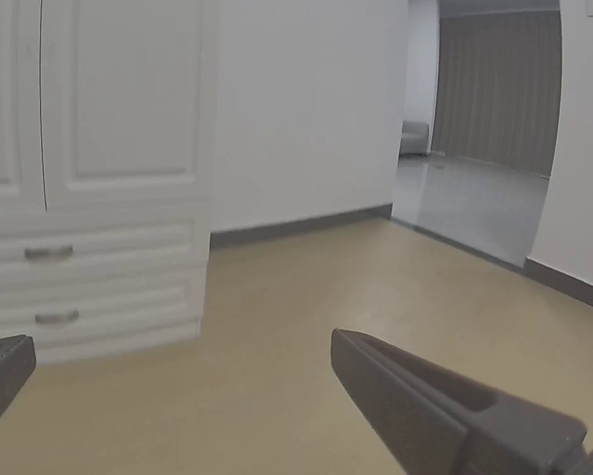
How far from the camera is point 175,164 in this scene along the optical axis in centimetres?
68.6

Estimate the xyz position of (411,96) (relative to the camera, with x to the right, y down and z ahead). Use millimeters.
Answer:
(2123, -2307, 5488)

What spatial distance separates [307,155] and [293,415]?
1.216m

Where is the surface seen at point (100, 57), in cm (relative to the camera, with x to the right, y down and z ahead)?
(-36.6, -35.2, 48.7)

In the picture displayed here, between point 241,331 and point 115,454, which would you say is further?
point 241,331

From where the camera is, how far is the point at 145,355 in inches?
32.47

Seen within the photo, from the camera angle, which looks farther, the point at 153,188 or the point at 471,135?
the point at 471,135

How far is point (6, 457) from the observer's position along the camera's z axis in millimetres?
424

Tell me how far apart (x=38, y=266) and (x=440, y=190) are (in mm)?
3599

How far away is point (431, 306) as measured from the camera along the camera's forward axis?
4.398 ft

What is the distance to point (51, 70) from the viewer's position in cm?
43.4

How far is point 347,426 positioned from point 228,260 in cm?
88.7

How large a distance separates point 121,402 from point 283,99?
4.366 feet

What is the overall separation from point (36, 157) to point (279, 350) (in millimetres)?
835

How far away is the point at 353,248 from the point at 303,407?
1.092 meters

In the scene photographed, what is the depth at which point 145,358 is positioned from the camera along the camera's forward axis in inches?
32.17

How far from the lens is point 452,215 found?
2.622m

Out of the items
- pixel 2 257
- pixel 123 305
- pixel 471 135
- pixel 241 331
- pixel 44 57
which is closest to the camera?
pixel 44 57

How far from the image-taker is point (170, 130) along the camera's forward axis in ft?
2.118

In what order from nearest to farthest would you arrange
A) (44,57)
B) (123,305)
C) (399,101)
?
(44,57), (123,305), (399,101)

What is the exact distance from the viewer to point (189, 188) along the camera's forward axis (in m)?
0.731

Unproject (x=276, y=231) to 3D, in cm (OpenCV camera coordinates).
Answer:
(-10.1, -3.0, 174.8)
